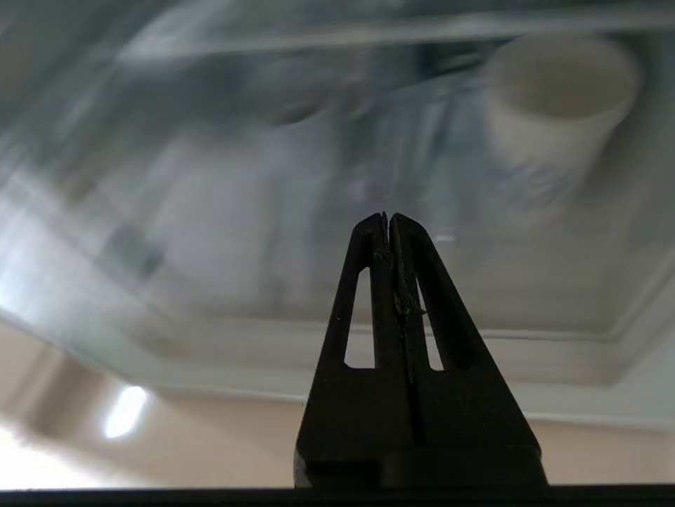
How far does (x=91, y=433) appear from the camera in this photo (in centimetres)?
36.1

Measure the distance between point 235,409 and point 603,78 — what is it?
0.321 metres

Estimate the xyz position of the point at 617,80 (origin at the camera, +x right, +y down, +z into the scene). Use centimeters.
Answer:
(14.4, -8.9, 22.9)

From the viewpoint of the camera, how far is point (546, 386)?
29.7cm

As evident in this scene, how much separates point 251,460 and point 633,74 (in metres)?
0.334

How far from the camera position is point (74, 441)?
360 millimetres

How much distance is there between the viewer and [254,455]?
12.80 inches

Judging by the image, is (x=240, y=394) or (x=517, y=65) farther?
(x=240, y=394)

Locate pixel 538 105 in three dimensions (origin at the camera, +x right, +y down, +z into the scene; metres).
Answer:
(0.108, -0.079, 0.241)

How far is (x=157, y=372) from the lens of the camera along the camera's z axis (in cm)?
37.0

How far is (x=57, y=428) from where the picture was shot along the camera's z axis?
1.203 feet

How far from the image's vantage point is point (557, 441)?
28.7 cm

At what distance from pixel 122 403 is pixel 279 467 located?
0.145 meters

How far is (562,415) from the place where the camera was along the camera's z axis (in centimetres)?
29.2

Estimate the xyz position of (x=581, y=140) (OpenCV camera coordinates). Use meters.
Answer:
(0.130, -0.061, 0.239)

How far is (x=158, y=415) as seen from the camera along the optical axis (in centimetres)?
35.7

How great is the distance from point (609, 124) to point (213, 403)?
324mm

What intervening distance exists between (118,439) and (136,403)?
28 mm

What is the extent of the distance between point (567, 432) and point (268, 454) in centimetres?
20.3
